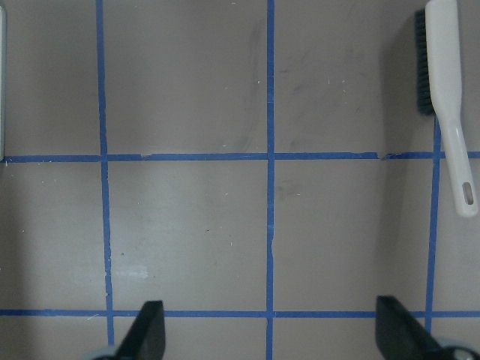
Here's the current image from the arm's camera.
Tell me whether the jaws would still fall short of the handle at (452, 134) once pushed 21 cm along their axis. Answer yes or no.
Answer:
yes
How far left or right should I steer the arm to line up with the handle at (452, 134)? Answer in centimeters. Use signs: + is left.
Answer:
-24.9
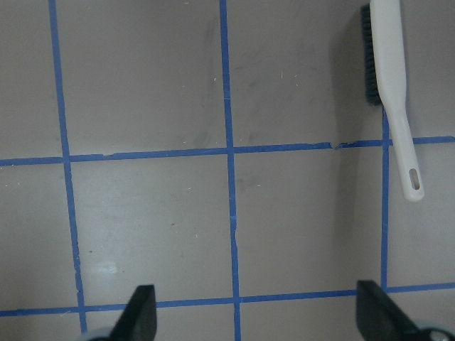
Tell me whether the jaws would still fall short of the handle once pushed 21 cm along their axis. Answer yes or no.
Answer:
yes
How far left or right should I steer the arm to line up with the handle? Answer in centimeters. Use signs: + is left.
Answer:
-21.3
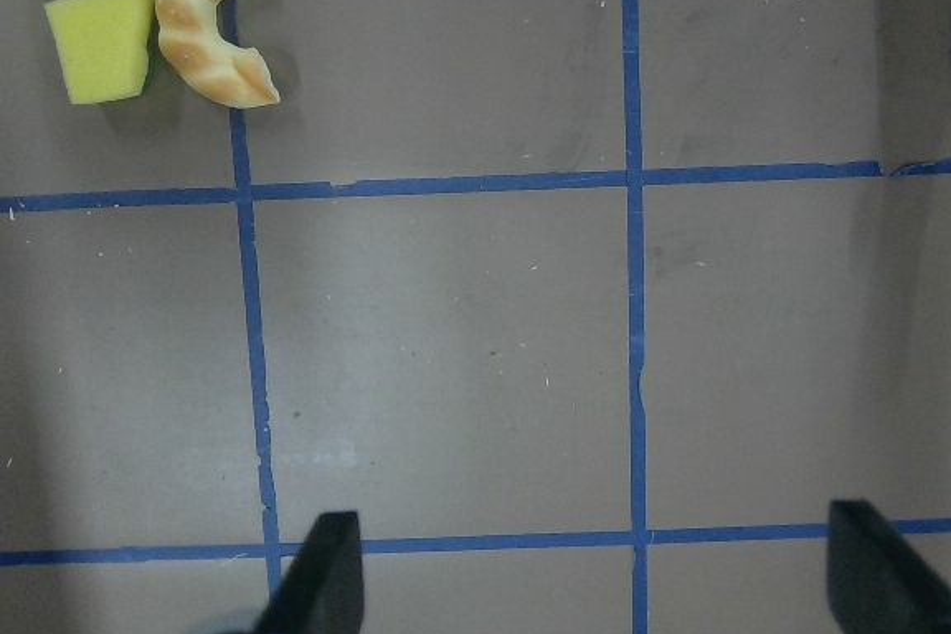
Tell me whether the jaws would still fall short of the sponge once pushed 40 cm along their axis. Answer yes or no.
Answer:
no
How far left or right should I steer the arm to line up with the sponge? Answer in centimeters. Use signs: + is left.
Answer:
26.3
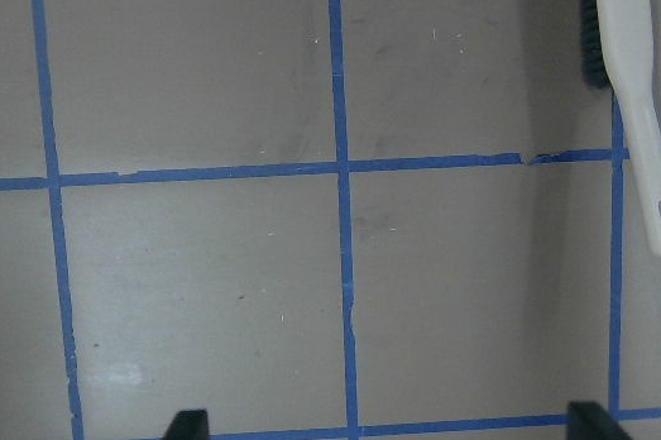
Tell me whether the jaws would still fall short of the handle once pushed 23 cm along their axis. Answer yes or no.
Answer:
yes
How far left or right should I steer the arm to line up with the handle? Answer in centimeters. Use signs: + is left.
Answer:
-21.2
